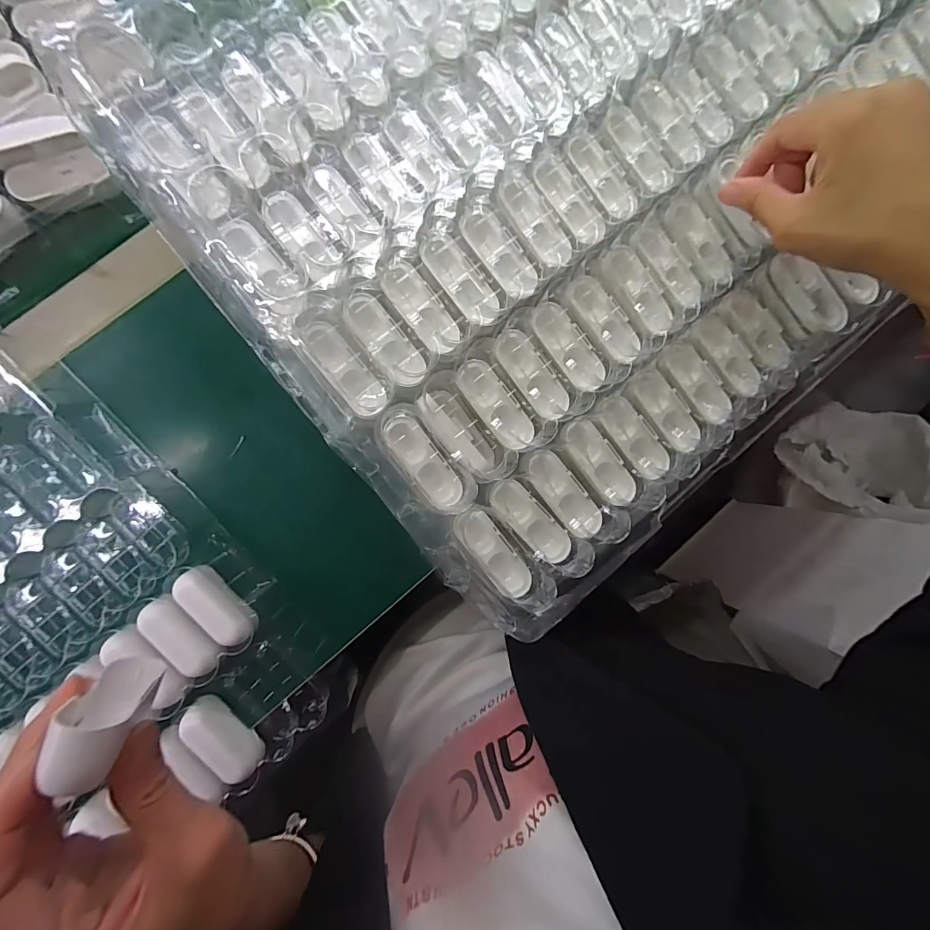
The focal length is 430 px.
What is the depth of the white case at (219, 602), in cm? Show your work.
Endpoints: (182, 573), (249, 641)
Physical size ≈ 6.8 cm
Size in the image = √((249 − 182)² + (641 − 573)²) = 95 px
Distance from the camera = focal length × physical size ÷ size in the image = 430 × 6.8 ÷ 95 = 30.8 cm
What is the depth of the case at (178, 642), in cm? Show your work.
Endpoints: (145, 606), (210, 672)
Physical size ≈ 6.6 cm
Size in the image = √((210 − 145)² + (672 − 606)²) = 93 px
Distance from the camera = focal length × physical size ÷ size in the image = 430 × 6.6 ÷ 93 = 30.5 cm
